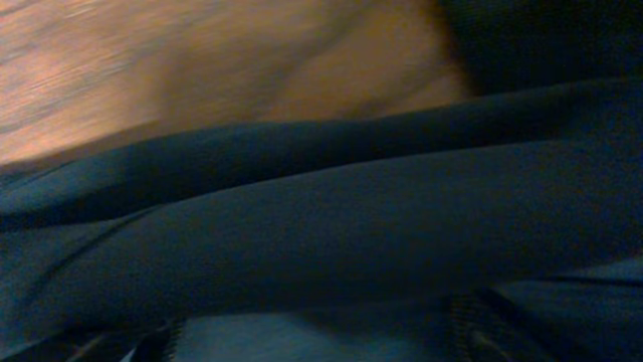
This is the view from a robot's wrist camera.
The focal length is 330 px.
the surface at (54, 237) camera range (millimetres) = 96
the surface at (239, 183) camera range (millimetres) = 97
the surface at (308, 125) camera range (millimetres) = 95
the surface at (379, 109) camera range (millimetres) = 95
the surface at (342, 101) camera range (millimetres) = 95
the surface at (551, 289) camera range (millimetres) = 100
